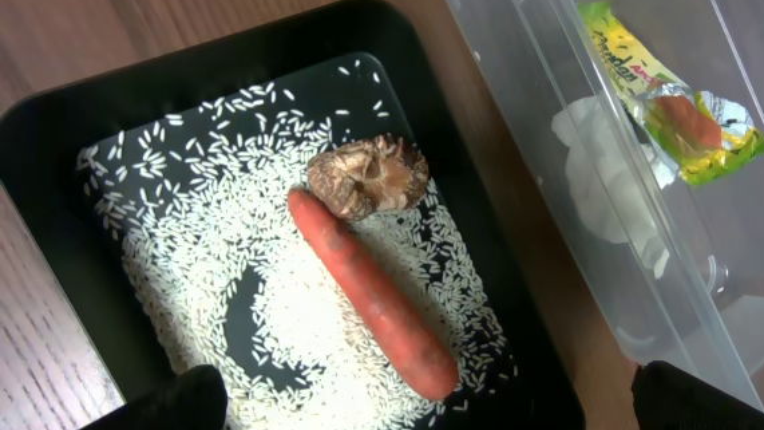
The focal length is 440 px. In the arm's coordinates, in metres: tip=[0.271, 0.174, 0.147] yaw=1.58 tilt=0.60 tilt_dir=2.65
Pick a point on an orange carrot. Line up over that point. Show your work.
Orange carrot: pixel (372, 294)
Spot straight below the gripper: (341, 309)
Error right in the picture ≈ 0.012 m
Error up in the picture ≈ 0.011 m
Picture right, in the arm's axes = (cos(yaw), sin(yaw)) = (cos(1.58), sin(1.58)) = (-0.009, 1.000)
Picture up, in the arm's axes = (-sin(yaw), cos(yaw)) = (-1.000, -0.009)
Move = error right × picture right + error up × picture up = 0.012 × (-0.009, 1.000) + 0.011 × (-1.000, -0.009) = (-0.011, 0.012) m
Target = tip + move = (0.271, 0.174) + (-0.011, 0.012) = (0.260, 0.186) m
Length of the move = √((-0.011)² + 0.012²) = 0.016 m
Lined up before moving (within 0.02 m)? 0.016 < 0.02, so yes
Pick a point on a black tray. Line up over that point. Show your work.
Black tray: pixel (80, 113)
Spot straight below the gripper: (341, 309)
Error right in the picture ≈ -0.119 m
Error up in the picture ≈ 0.091 m
Picture right, in the arm's axes = (cos(yaw), sin(yaw)) = (cos(1.58), sin(1.58)) = (-0.009, 1.000)
Picture up, in the arm's axes = (-sin(yaw), cos(yaw)) = (-1.000, -0.009)
Move = error right × picture right + error up × picture up = -0.119 × (-0.009, 1.000) + 0.091 × (-1.000, -0.009) = (-0.090, -0.120) m
Target = tip + move = (0.271, 0.174) + (-0.090, -0.120) = (0.181, 0.054) m
Length of the move = √((-0.090)² + (-0.120)²) = 0.150 m
Lined up before moving (within 0.02 m)? 0.150 ≥ 0.02, so no
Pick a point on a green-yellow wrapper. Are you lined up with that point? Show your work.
Green-yellow wrapper: pixel (676, 106)
Spot straight below the gripper: (341, 309)
Error right in the picture ≈ 0.170 m
Error up in the picture ≈ 0.114 m
Picture right, in the arm's axes = (cos(yaw), sin(yaw)) = (cos(1.58), sin(1.58)) = (-0.009, 1.000)
Picture up, in the arm's axes = (-sin(yaw), cos(yaw)) = (-1.000, -0.009)
Move = error right × picture right + error up × picture up = 0.170 × (-0.009, 1.000) + 0.114 × (-1.000, -0.009) = (-0.116, 0.169) m
Target = tip + move = (0.271, 0.174) + (-0.116, 0.169) = (0.155, 0.343) m
Length of the move = √((-0.116)² + 0.169²) = 0.205 m
Lined up (within 0.02 m)? 0.205 ≥ 0.02, so no
